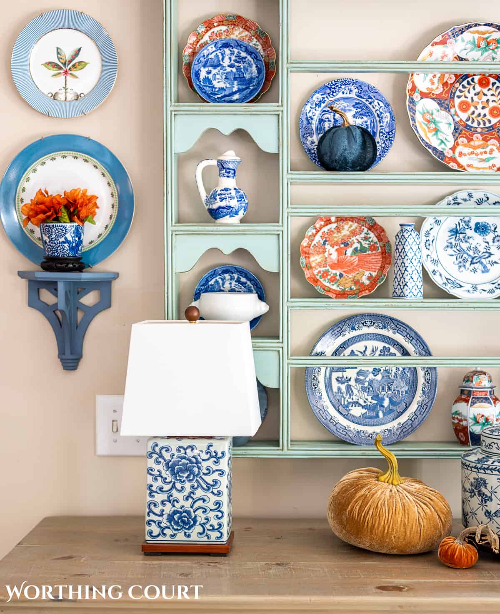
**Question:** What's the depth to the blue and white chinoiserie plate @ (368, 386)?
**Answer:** The blue and white chinoiserie plate @ (368, 386) sits about 197.1 cm away.

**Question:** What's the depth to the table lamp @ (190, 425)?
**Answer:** The table lamp @ (190, 425) sits about 168.3 cm away.

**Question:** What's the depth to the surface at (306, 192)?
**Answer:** The surface at (306, 192) sits about 196.1 cm away.

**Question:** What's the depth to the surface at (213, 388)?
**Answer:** The surface at (213, 388) sits about 168.4 cm away.

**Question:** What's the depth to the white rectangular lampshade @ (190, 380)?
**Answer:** The white rectangular lampshade @ (190, 380) sits about 168.2 cm away.

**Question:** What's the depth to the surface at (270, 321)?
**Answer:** The surface at (270, 321) sits about 197.7 cm away.

